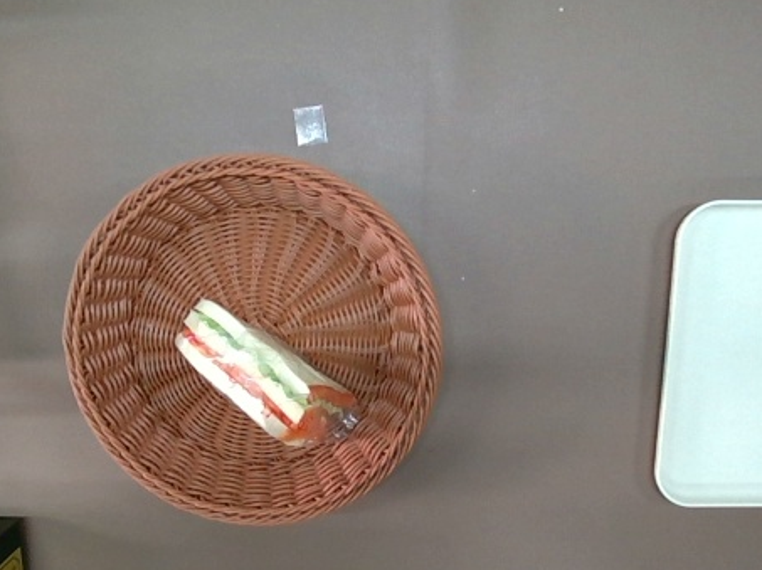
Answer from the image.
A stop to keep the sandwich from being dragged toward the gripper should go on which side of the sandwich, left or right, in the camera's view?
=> right
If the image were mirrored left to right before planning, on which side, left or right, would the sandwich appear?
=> right
